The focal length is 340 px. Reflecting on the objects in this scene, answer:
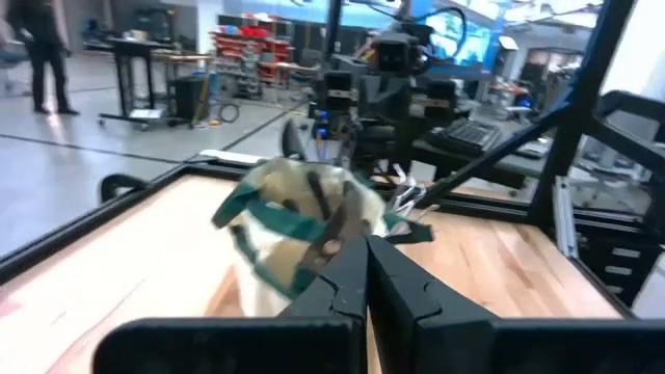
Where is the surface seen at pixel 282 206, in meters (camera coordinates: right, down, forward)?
(-0.043, 0.013, 0.271)

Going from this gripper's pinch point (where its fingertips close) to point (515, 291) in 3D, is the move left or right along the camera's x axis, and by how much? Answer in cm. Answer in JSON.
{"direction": "right", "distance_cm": 23.3}

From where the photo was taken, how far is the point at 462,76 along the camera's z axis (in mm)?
1152

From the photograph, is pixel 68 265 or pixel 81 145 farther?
pixel 81 145

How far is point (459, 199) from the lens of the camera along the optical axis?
0.705 metres

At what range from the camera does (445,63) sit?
1037 millimetres

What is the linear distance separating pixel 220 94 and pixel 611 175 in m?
5.000

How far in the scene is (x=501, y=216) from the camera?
2.158ft

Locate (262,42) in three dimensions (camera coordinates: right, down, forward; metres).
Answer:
(-1.059, -2.145, 4.853)

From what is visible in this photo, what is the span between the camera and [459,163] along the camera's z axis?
870 mm

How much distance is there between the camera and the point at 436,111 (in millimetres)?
455

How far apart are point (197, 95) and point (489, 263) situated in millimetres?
4362

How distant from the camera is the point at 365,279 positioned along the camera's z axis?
75mm

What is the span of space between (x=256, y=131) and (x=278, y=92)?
1.316m

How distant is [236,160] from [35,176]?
258.9cm

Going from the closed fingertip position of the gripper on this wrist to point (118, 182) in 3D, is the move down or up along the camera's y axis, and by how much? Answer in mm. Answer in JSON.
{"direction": "up", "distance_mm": 32}

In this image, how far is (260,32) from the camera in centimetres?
480.4

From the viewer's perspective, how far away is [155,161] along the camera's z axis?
3.015 metres

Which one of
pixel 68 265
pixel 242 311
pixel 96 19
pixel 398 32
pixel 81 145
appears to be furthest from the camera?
pixel 96 19

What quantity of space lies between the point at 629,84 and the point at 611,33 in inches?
129.99

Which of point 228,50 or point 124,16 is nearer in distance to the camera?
point 124,16

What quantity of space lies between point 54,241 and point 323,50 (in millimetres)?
909

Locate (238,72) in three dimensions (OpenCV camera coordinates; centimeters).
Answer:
(-145.2, -176.7, 502.2)

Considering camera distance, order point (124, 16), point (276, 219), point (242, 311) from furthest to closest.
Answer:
point (124, 16) → point (242, 311) → point (276, 219)

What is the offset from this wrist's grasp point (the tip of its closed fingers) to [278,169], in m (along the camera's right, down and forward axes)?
(-0.059, -0.037, 0.184)

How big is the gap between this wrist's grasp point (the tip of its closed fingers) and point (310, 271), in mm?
140
